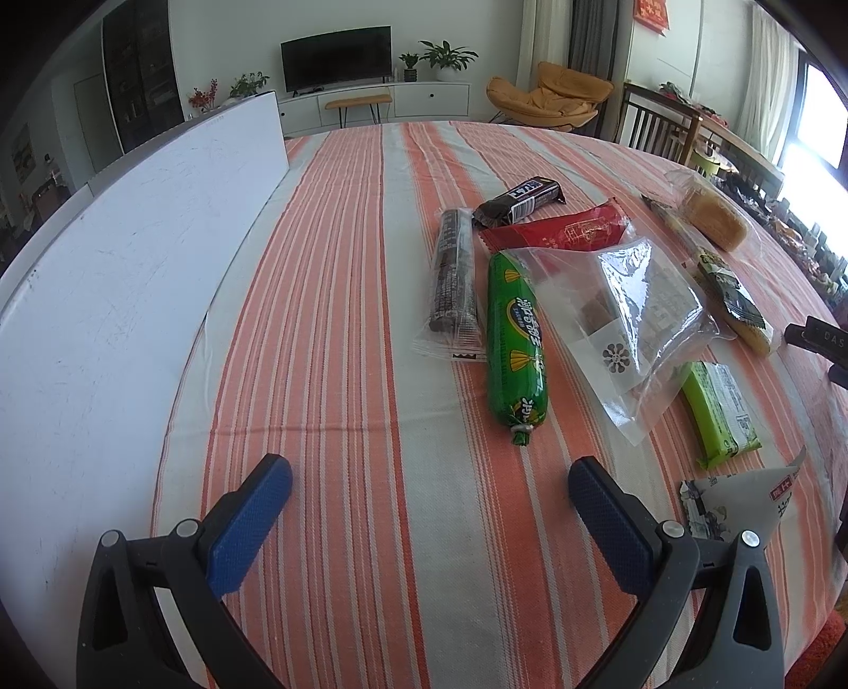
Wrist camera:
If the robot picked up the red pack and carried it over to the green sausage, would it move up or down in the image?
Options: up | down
down

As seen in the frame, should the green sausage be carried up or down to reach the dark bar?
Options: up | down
up

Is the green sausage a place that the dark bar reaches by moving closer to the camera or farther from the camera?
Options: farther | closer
closer

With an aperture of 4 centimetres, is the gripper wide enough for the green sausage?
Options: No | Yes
Yes

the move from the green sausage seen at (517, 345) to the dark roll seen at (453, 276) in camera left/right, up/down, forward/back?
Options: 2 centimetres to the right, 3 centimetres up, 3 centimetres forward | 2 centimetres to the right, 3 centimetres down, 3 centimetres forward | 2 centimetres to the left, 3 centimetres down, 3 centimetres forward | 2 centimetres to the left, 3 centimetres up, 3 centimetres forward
2 centimetres to the left, 3 centimetres up, 3 centimetres forward

